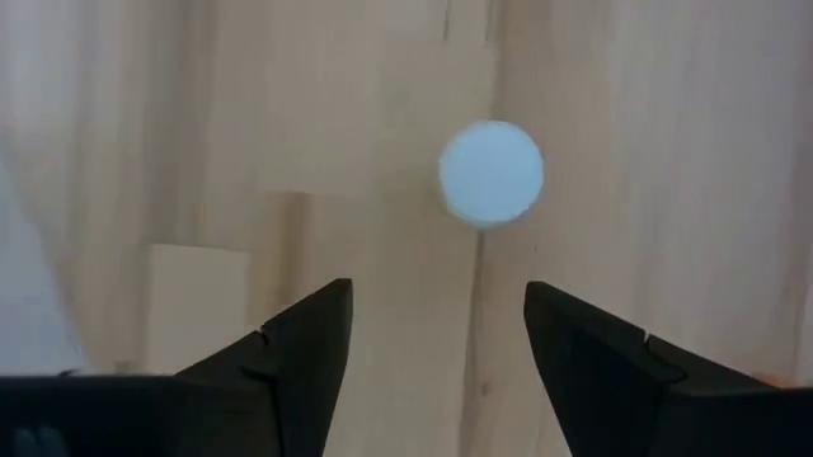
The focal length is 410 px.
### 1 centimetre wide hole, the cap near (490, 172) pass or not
No

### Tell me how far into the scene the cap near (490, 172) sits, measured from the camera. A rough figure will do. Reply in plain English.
From the viewpoint of this photo, the cap near (490, 172) is 11 centimetres away.

